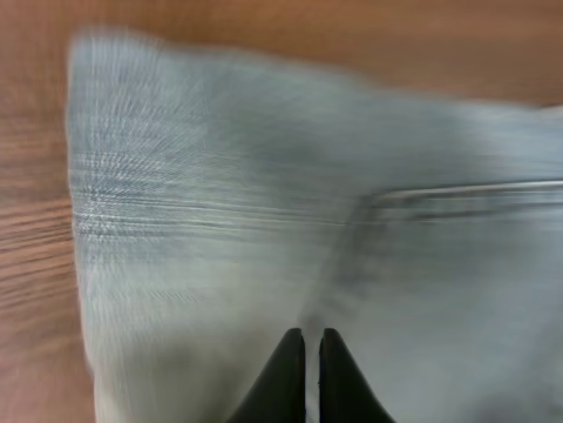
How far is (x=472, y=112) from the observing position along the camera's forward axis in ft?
0.582

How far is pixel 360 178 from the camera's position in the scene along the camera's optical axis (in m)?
0.158

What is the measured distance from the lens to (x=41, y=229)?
0.124m

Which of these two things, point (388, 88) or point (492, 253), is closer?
point (388, 88)

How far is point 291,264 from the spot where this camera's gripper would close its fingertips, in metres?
0.058

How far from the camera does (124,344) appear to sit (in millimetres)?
133

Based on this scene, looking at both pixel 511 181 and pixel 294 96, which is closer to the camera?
pixel 294 96

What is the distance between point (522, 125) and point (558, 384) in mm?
159

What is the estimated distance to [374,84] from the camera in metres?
0.159

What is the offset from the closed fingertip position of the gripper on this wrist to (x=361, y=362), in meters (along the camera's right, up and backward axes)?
(0.028, -0.033, -0.070)

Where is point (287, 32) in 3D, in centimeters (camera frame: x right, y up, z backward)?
(0.3, 6.8, -14.6)

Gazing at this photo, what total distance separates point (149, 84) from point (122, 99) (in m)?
0.010

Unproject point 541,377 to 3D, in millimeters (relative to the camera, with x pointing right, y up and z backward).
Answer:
(153, -98, -209)

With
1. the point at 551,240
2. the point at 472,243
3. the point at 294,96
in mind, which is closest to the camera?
the point at 294,96

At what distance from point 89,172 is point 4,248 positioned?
3.3cm

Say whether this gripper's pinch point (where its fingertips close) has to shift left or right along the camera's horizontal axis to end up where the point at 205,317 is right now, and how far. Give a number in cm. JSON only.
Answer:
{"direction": "left", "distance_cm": 3.5}

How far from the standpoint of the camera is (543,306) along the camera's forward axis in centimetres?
20.5

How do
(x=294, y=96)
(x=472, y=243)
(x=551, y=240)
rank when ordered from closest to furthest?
(x=294, y=96) < (x=472, y=243) < (x=551, y=240)

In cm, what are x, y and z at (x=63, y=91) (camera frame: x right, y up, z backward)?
(-6.7, 3.7, -12.3)

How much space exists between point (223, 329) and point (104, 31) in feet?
0.356

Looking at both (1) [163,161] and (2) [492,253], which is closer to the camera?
(1) [163,161]

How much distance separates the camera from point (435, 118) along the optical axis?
0.170 meters

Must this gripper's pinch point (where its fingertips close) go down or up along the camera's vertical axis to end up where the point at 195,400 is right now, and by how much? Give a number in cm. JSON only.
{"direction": "down", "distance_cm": 3.5}

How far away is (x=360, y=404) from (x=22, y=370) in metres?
0.115

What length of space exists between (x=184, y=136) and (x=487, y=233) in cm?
15.2

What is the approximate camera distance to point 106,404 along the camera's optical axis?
0.133 m

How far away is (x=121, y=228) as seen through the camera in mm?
131
